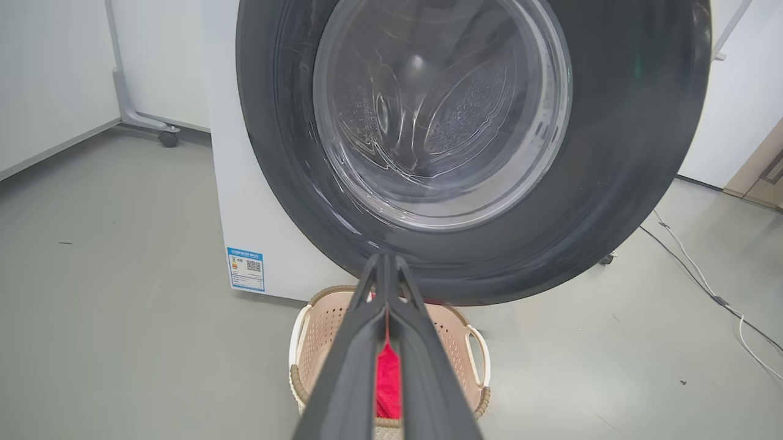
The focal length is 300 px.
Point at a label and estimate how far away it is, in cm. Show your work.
Location: (246, 261)
Edge pixels: (229, 270), (263, 268)
Span in the image = √((263 - 229)² + (270 - 268)²) = 34 px
True span ≈ 6.6 cm
Distance = focal length · true span / span in the image = 300 · 6.6 / 34 = 58.2 cm
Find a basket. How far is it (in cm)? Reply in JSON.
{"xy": [319, 319], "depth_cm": 47.4}
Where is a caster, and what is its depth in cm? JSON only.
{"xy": [167, 138], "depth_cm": 95.2}
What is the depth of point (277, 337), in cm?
54.3
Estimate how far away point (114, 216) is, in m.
0.66
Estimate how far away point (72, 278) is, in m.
0.52
